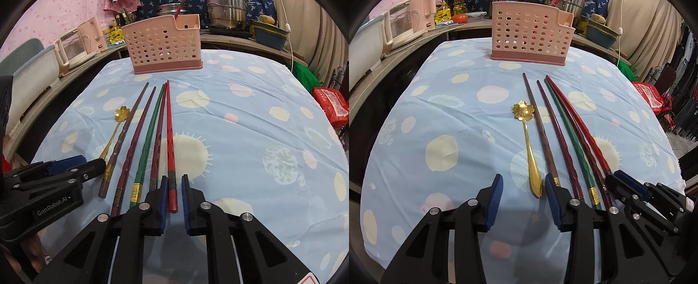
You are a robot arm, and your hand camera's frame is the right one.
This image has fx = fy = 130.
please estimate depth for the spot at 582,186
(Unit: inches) 5.1 in.
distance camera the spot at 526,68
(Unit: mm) Somewhere near 250 mm.
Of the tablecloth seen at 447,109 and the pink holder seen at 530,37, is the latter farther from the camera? Yes
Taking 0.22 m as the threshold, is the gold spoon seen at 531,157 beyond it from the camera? No
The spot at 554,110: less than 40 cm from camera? Yes
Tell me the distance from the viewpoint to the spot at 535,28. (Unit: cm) The spot at 535,28 sits about 20.6 cm away.
